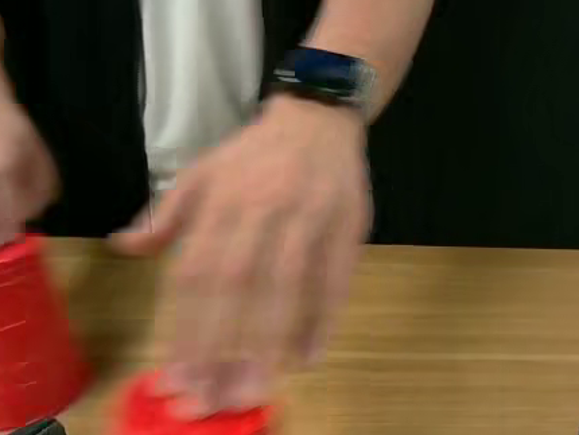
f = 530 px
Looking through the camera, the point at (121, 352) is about 43 cm away.
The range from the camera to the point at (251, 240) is 22 cm.
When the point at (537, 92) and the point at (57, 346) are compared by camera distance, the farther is the point at (537, 92).
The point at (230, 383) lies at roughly 21 cm from the camera.
